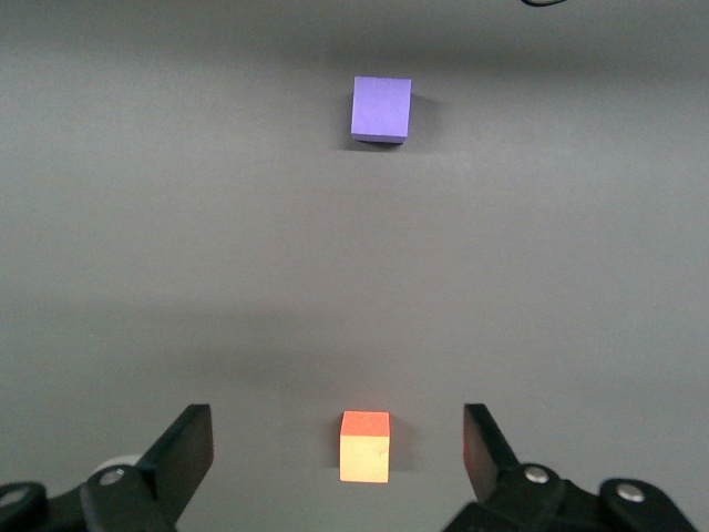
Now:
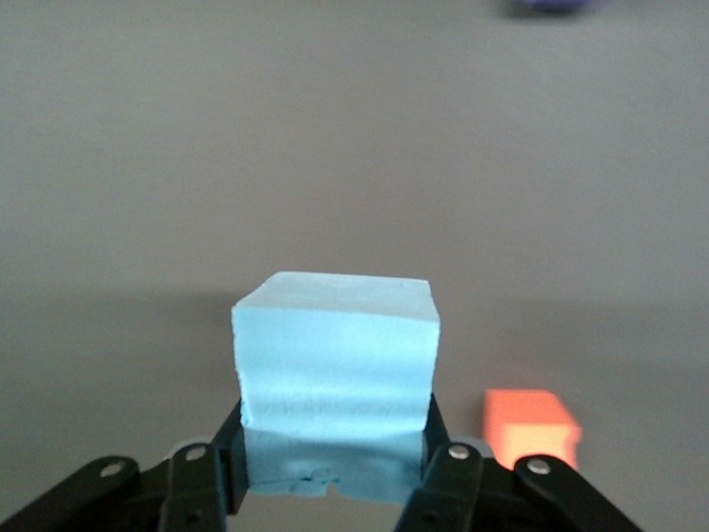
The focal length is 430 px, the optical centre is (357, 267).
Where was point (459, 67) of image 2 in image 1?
[315, 180]
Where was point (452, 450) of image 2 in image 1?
on the gripper
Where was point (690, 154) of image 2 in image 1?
[478, 245]
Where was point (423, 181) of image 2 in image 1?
[292, 258]
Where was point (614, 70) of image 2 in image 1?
[422, 186]
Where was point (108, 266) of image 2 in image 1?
[65, 311]
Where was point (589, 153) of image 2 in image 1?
[408, 242]
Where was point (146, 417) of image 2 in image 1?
[90, 426]
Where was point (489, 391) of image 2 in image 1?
[345, 412]
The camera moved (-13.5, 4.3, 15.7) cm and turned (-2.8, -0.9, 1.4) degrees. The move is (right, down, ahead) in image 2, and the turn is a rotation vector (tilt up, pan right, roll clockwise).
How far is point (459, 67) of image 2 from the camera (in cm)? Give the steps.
Same point in image 1: (315, 180)
Lens distortion: small
Without the rotation = (315, 180) rotated by (2.8, 0.9, -1.4) degrees = (319, 159)
Shift in x = 319 - 459 = -140 px
Pixels from centre = 319 - 357 = -38 px
Depth = (focal length · move right - pixels from centre · move ahead) / shift = (430 · (-13.5) - (-38) · 15.7) / (-140) = (-5805 - (-596.6)) / (-140) = -5208.4 / (-140) = 37.2 cm
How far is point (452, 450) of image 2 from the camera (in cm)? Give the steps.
Same point in image 1: it moves with the camera, so can't triangulate
Depth by eye ≈ 11.6 cm
